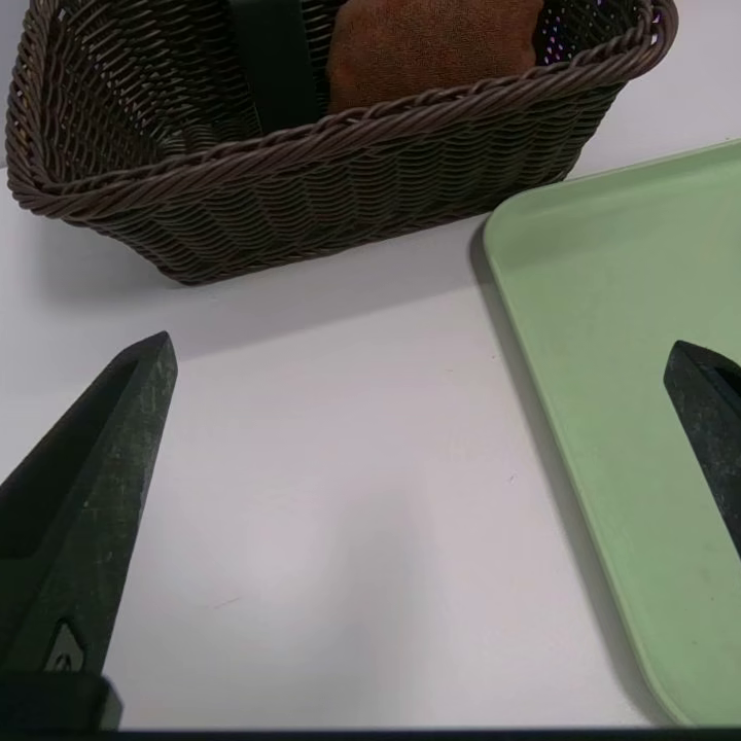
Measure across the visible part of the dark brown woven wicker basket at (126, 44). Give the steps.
Physical size ≈ 26.9 cm
Opposite edges: (7, 142), (584, 142)
Size in pixels = 584 - 7 = 577 px
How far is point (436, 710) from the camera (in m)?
0.236
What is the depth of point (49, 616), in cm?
7.0
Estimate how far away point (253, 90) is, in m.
0.355
